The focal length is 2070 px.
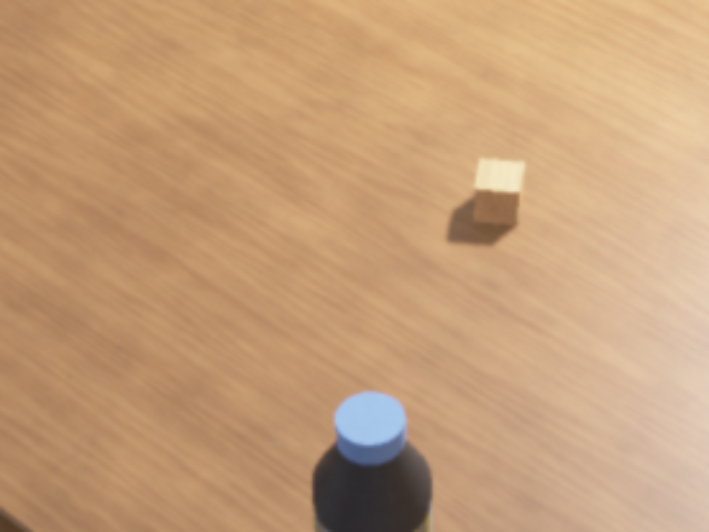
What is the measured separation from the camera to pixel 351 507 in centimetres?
90.2

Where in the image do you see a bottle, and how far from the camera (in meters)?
[372, 528], 0.903 meters

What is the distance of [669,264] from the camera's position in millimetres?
1149

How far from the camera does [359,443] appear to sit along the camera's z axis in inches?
34.78

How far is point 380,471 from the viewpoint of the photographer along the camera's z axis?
0.896 meters

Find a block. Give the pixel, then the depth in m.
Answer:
(497, 193), 1.160 m
